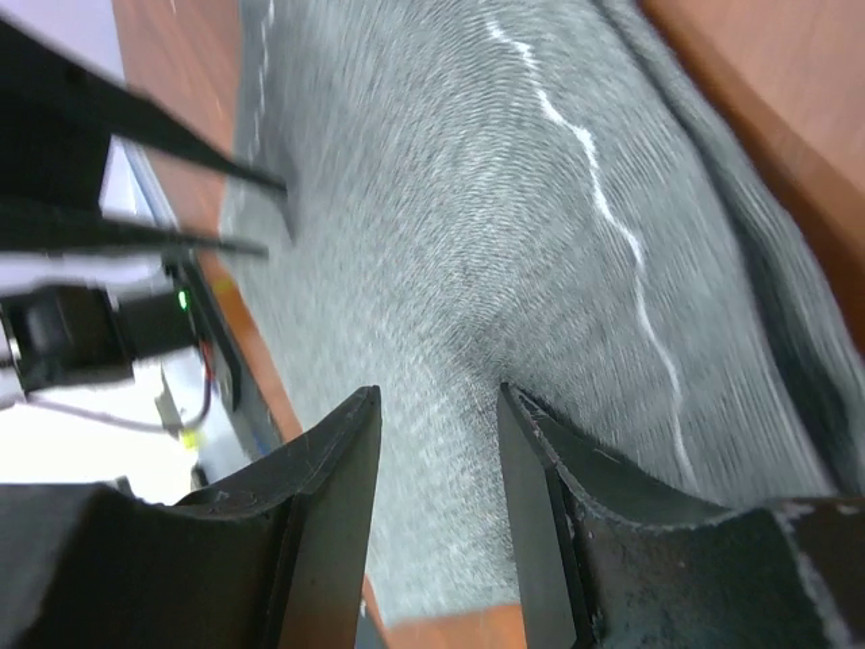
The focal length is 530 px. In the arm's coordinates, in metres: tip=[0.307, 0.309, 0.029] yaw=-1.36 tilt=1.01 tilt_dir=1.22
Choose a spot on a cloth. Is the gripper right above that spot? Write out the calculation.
Cloth: at (523, 208)
Where the gripper would land: (480, 381)
Gap right in the image ≈ 0.015 m
Gap up in the image ≈ 0.053 m
Image right, in the arm's axes = (cos(yaw), sin(yaw)) = (cos(-1.36), sin(-1.36)) = (0.209, -0.978)
Image up, in the arm's axes = (-sin(yaw), cos(yaw)) = (0.978, 0.209)
Move = gap right * image right + gap up * image up = 0.015 * (0.209, -0.978) + 0.053 * (0.978, 0.209) = (0.055, -0.004) m
Goal = tip + move = (0.307, 0.309) + (0.055, -0.004) = (0.362, 0.305) m
Length of the move = sqrt(0.055^2 + (-0.004)^2) = 0.055 m
Lined up (within 0.02 m)? 0.055 >= 0.02, so no
